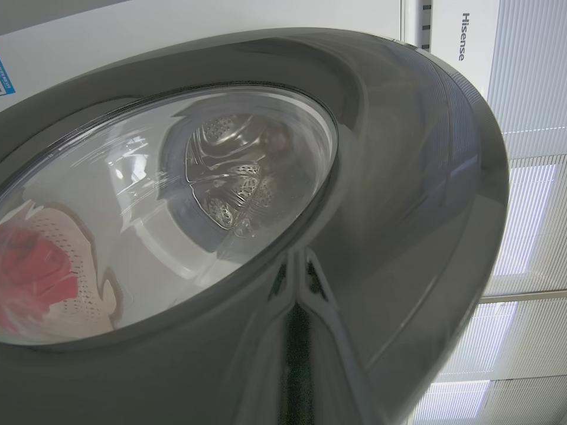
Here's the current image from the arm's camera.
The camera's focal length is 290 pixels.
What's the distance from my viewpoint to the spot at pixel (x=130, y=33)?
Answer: 363 mm
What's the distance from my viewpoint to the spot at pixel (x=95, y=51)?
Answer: 382 mm
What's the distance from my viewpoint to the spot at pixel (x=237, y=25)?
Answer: 339 mm
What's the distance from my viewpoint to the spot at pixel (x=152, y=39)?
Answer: 364 mm
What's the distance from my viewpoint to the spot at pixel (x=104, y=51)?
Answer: 380 mm
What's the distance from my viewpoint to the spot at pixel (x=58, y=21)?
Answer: 368 mm
